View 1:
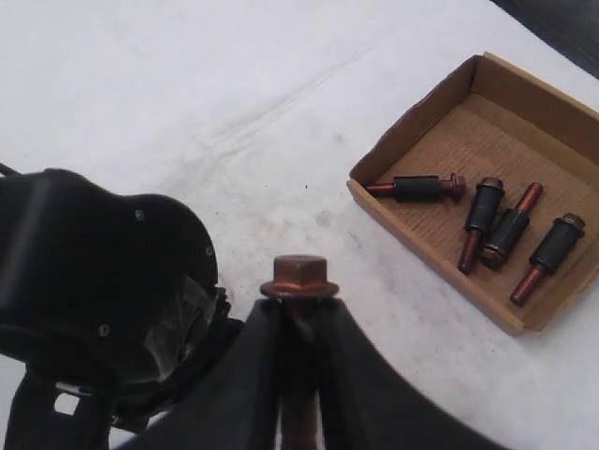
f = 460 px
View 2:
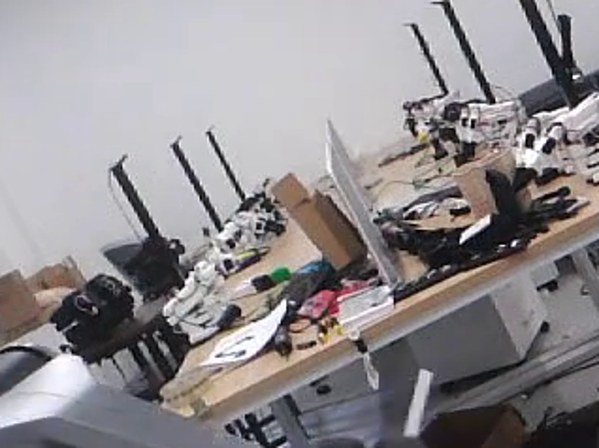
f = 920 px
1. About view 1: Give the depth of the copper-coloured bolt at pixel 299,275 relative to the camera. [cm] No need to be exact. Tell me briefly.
11 cm.
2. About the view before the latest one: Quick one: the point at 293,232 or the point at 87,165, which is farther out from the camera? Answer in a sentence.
I'd go with the point at 87,165.
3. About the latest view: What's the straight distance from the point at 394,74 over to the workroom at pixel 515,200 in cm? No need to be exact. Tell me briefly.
About 308 cm.
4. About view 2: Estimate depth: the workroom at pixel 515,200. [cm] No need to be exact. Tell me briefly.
Roughly 203 cm.
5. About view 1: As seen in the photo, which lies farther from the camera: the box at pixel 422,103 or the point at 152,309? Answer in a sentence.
My answer is the box at pixel 422,103.
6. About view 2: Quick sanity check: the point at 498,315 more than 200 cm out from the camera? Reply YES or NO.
YES
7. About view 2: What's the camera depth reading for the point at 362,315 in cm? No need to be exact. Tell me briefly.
194 cm.
